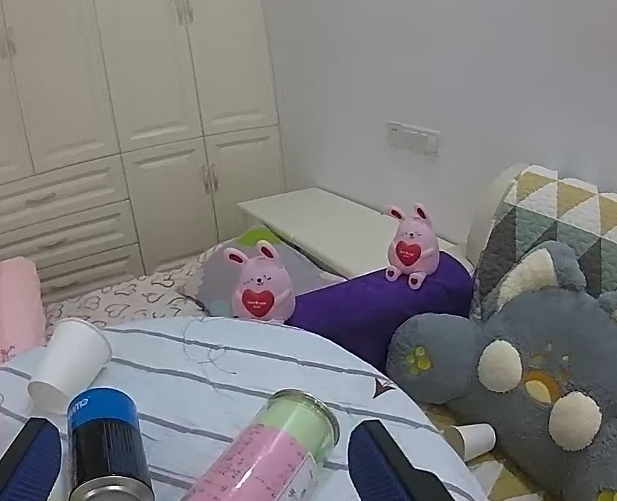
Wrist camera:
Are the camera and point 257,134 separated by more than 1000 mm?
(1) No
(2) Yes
2
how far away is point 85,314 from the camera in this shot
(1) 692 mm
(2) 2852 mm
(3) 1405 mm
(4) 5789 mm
3
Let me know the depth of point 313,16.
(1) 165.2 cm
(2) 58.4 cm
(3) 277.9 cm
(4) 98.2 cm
1
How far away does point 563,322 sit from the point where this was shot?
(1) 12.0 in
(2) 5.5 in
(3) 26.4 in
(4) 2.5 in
3
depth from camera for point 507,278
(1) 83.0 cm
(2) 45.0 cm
1
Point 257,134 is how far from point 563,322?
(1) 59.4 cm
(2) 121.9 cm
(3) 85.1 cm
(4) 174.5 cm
4
